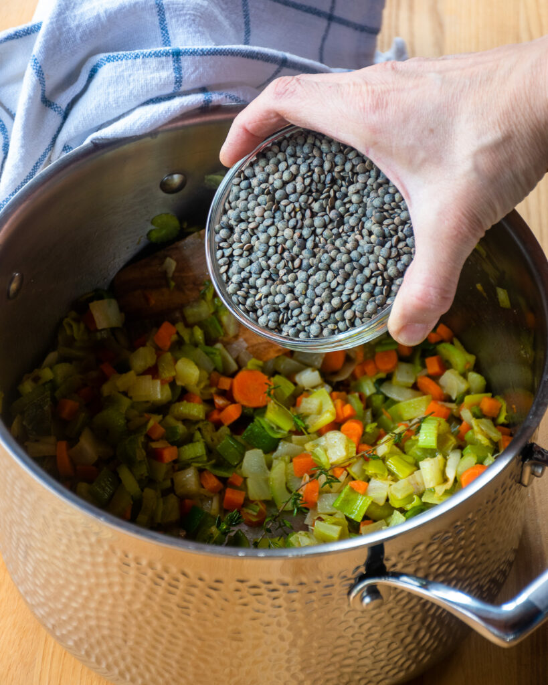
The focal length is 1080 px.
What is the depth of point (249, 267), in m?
0.508
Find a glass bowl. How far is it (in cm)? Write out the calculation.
Pixel: (242, 318)
Opposite edges: (215, 193), (330, 351)
Size in pixels = sqrt((330 - 215)^2 + (351 - 193)^2) = 195 px
True size ≈ 9.1 cm
Distance = focal length * true size / size in pixels = 1080 * 9.1 / 195 = 50.4 cm
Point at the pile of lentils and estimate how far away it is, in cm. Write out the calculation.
Pixel: (313, 238)
Opposite edges: (307, 132), (317, 337)
Size in pixels = sqrt((317 - 307)^2 + (337 - 132)^2) = 205 px
True size ≈ 9.4 cm
Distance = focal length * true size / size in pixels = 1080 * 9.4 / 205 = 49.5 cm
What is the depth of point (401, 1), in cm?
68.2
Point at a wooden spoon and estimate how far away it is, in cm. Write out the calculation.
Pixel: (168, 302)
Opposite edges: (126, 265), (284, 350)
Size in pixels = sqrt((284 - 126)^2 + (350 - 265)^2) = 179 px
True size ≈ 9.5 cm
Distance = focal length * true size / size in pixels = 1080 * 9.5 / 179 = 57.3 cm
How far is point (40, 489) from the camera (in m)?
0.401
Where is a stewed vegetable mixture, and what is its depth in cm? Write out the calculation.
Pixel: (254, 427)
Opposite edges: (11, 410), (504, 445)
Size in pixels = sqrt((504 - 11)^2 + (445 - 410)^2) = 494 px
True size ≈ 25.0 cm
Distance = focal length * true size / size in pixels = 1080 * 25.0 / 494 = 54.7 cm
